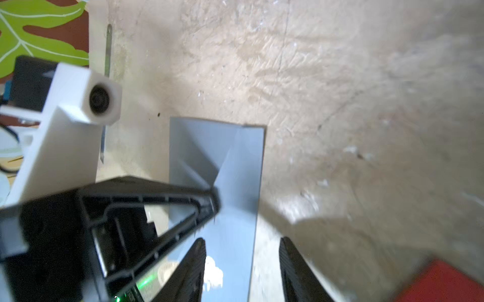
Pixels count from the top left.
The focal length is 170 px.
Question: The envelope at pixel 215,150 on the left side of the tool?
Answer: yes

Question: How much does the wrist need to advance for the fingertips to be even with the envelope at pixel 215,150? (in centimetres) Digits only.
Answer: 6

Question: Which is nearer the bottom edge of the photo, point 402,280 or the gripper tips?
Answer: point 402,280

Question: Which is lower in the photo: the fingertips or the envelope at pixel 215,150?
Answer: the fingertips

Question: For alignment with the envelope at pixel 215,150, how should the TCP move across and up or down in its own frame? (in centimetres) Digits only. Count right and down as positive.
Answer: (-2, -3)

